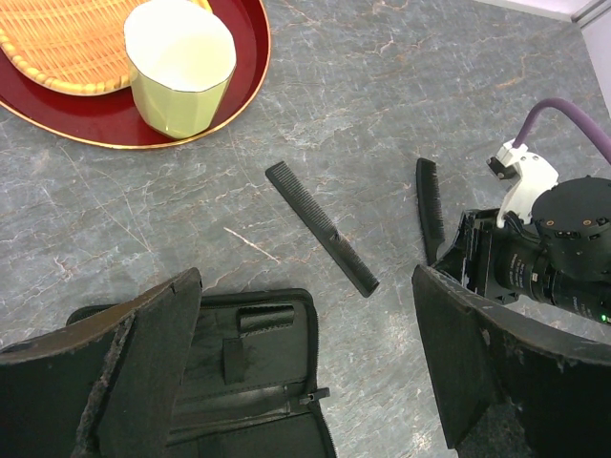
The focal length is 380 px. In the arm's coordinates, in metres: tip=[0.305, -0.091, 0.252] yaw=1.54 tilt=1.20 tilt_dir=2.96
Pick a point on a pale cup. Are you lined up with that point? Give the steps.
Pale cup: at (179, 65)
Spot straight below the gripper: (226, 315)
Error right in the image ≈ -0.062 m
Error up in the image ≈ 0.180 m
Image right, in the arm's axes = (cos(yaw), sin(yaw)) = (cos(1.54), sin(1.54)) = (0.031, 1.000)
Image up, in the arm's axes = (-sin(yaw), cos(yaw)) = (-1.000, 0.031)
Move = error right × image right + error up × image up = -0.062 × (0.031, 1.000) + 0.180 × (-1.000, 0.031) = (-0.182, -0.056) m
Goal = tip + move = (0.305, -0.091) + (-0.182, -0.056) = (0.123, -0.147) m
Distance to move = √((-0.182)² + (-0.056)²) = 0.190 m
Lined up (within 0.02 m)? 0.190 ≥ 0.02, so no
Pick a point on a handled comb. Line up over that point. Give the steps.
Handled comb: at (430, 205)
Spot straight below the gripper: (226, 315)
Error right in the image ≈ 0.259 m
Error up in the image ≈ 0.148 m
Image right, in the arm's axes = (cos(yaw), sin(yaw)) = (cos(1.54), sin(1.54)) = (0.031, 1.000)
Image up, in the arm's axes = (-sin(yaw), cos(yaw)) = (-1.000, 0.031)
Move = error right × image right + error up × image up = 0.259 × (0.031, 1.000) + 0.148 × (-1.000, 0.031) = (-0.140, 0.264) m
Goal = tip + move = (0.305, -0.091) + (-0.140, 0.264) = (0.165, 0.173) m
Distance to move = √((-0.140)² + 0.264²) = 0.299 m
Lined up already (within 0.02 m)? 0.299 ≥ 0.02, so no
